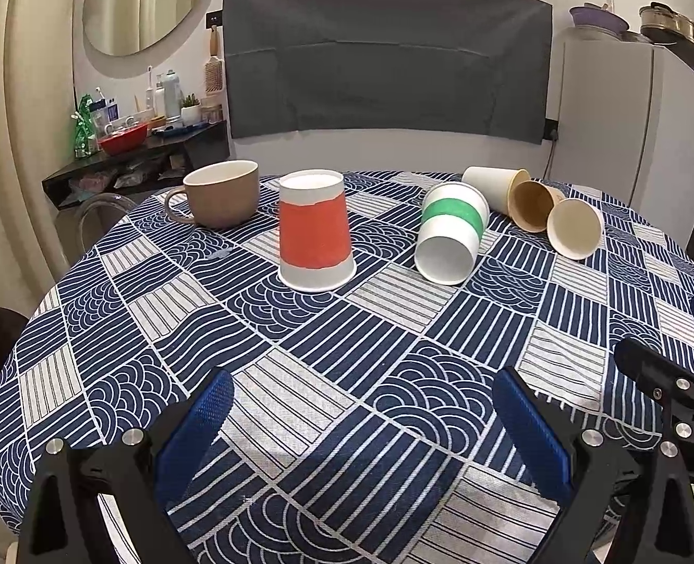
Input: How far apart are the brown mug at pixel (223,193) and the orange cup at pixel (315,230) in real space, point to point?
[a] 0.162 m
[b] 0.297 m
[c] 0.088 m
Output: a
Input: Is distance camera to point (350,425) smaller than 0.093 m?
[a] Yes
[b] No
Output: b
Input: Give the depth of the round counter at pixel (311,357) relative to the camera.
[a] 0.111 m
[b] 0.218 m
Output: b
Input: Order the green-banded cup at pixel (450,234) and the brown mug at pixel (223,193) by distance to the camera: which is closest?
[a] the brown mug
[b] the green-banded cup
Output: b
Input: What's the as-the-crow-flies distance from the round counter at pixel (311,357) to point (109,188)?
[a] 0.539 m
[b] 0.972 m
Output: b
